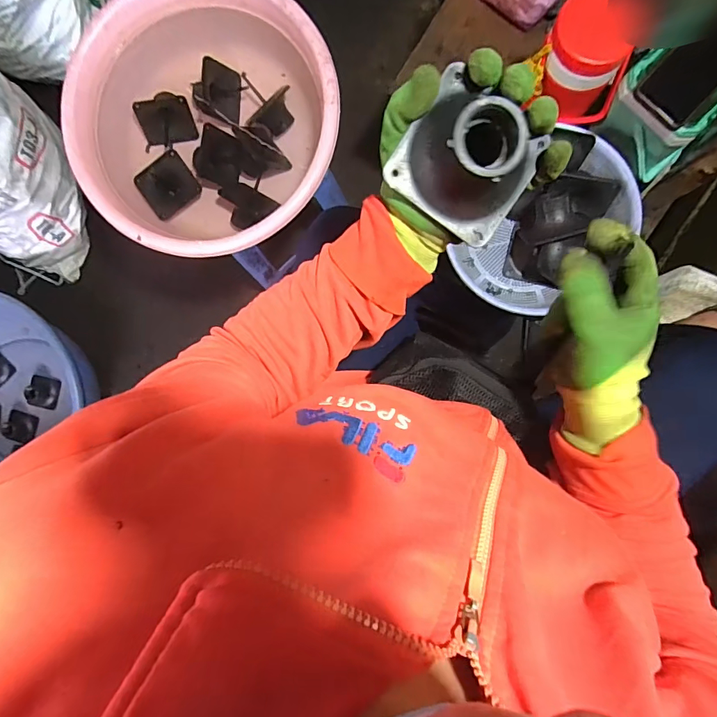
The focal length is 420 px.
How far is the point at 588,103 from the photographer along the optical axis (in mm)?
632

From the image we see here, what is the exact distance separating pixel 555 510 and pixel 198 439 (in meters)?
0.21

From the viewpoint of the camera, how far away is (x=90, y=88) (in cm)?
68.7

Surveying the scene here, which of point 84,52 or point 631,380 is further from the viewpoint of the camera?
point 84,52

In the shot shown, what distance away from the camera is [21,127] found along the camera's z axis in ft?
3.21

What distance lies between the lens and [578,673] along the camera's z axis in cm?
16.9

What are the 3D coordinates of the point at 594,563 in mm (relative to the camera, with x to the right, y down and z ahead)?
(137, 120, 239)

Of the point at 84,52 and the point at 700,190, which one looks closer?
the point at 84,52

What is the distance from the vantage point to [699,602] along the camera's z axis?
0.31m

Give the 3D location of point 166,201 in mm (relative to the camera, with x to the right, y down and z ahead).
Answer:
(-336, -274, 746)

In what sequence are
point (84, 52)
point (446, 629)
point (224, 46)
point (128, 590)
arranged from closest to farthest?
point (128, 590) < point (446, 629) < point (84, 52) < point (224, 46)

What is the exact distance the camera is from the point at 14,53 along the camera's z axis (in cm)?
109.0

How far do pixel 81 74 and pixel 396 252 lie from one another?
27.27 inches

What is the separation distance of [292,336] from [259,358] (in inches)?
1.32

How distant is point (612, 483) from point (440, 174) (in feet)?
0.86

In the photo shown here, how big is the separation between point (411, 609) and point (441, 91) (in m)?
0.32

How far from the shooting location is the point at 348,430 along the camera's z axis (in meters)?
0.24

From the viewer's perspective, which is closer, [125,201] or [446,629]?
[446,629]

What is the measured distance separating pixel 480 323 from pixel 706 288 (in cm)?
41.2

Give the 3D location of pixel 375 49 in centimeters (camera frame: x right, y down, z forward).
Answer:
(5.8, -101.8, 141.9)

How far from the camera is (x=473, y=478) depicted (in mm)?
247

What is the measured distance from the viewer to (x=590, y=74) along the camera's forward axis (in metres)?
0.57

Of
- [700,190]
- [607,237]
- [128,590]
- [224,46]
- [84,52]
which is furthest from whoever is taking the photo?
[700,190]
